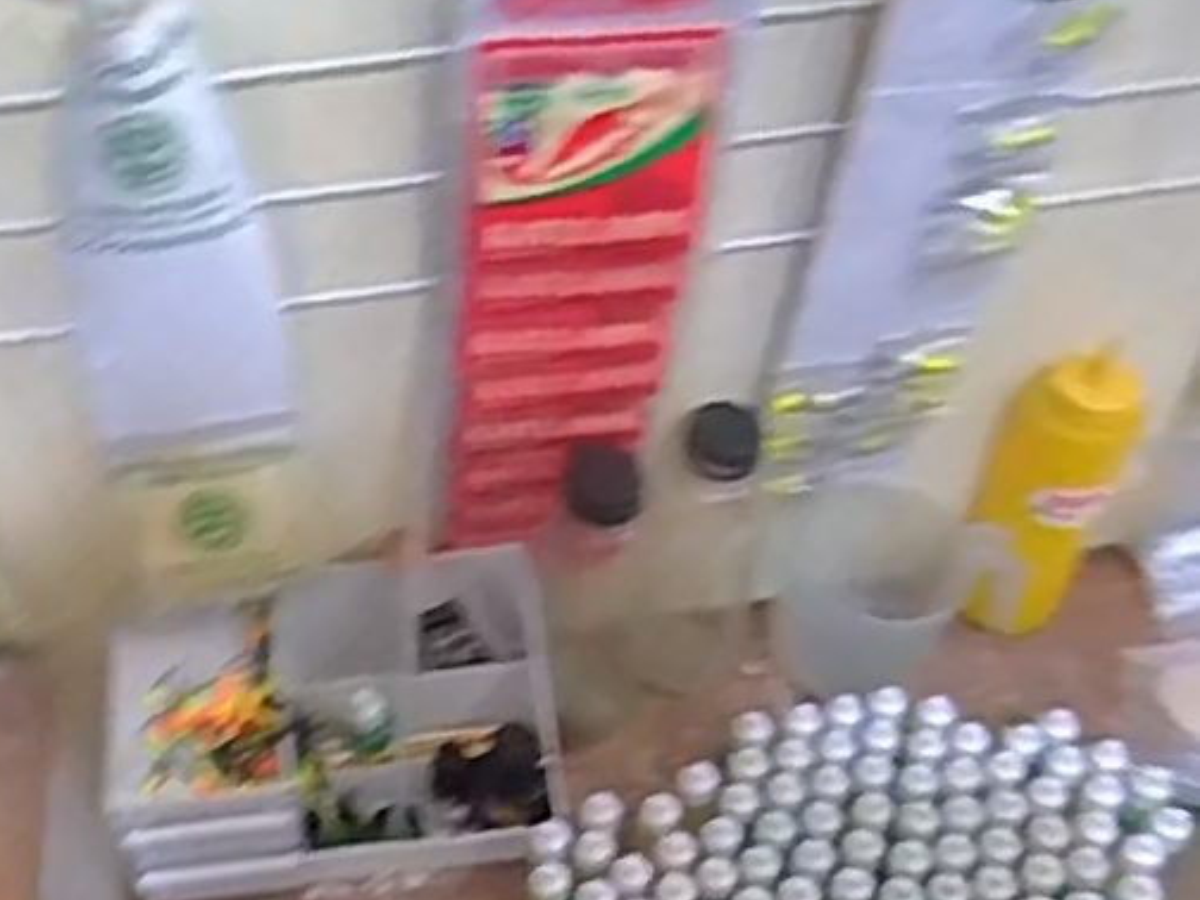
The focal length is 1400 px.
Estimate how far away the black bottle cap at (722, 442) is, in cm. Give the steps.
Opposite edges: (722, 399), (722, 484)
True span ≈ 4.4 cm
Apparent span = 484 - 399 = 85 px
Distance = focal length × true span / apparent span = 1400 × 4.4 / 85 = 72.5 cm
